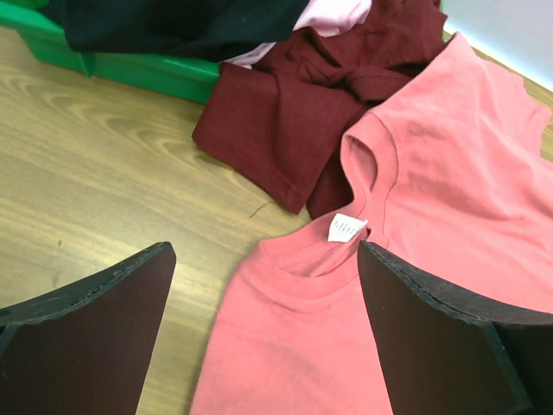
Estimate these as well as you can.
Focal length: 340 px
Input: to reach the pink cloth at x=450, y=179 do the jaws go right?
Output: Yes
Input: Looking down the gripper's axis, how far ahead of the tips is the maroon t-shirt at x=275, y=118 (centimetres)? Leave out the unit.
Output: 13.8
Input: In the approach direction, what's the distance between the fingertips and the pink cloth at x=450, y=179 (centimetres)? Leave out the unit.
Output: 13.8
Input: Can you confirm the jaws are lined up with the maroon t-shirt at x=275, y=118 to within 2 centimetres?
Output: No
